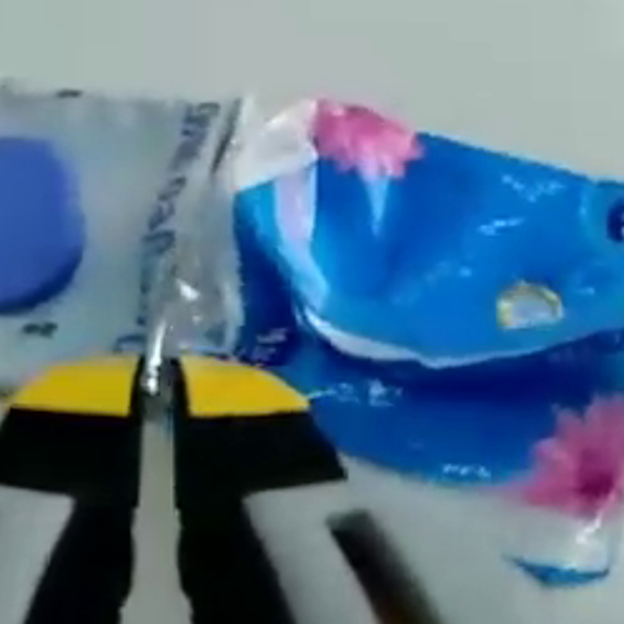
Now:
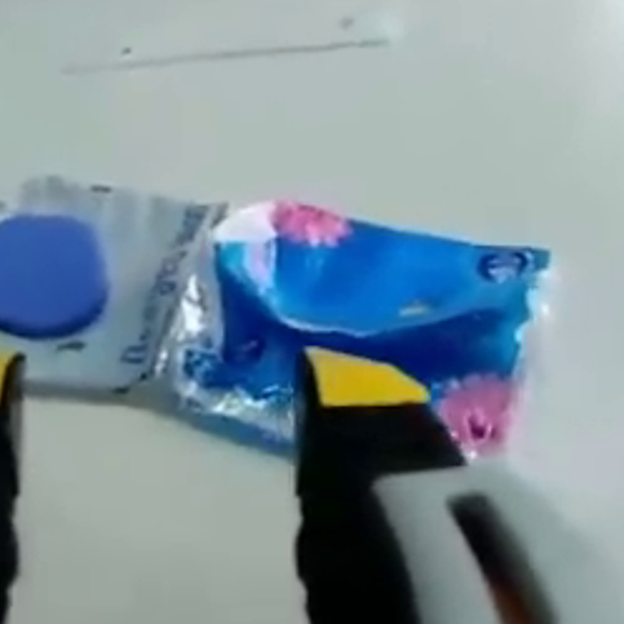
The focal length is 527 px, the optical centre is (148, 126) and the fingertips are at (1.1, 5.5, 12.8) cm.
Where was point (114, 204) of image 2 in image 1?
[87, 113]
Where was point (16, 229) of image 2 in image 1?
out of view
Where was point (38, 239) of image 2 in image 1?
out of view
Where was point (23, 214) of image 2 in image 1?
out of view
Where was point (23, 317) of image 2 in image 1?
out of view
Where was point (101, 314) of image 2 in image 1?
[74, 280]
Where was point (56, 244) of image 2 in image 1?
[16, 177]
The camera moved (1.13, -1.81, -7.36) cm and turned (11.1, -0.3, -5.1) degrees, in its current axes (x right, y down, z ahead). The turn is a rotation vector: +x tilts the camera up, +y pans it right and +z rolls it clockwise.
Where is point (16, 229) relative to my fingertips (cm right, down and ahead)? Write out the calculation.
Match in image 1: out of view, so can't triangulate
Depth ≈ 28.7 cm
Right of the camera ≈ -7.5 cm
Down from the camera ≈ 5.8 cm
From the fingertips = (right, down, depth) - fingertips = (-7.5, 5.8, 28.7) - (1.1, 5.5, 12.8) = (-8.6, 0.3, 15.9) cm
Between the fingers? no
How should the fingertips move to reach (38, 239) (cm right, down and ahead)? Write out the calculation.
Match in image 1: out of view, so can't triangulate
Depth ≈ 27.4 cm
Right of the camera ≈ -5.9 cm
Down from the camera ≈ 6.1 cm
From the fingertips = (right, down, depth) - fingertips = (-5.9, 6.1, 27.4) - (1.1, 5.5, 12.8) = (-7.0, 0.6, 14.6) cm
Between the fingers? no
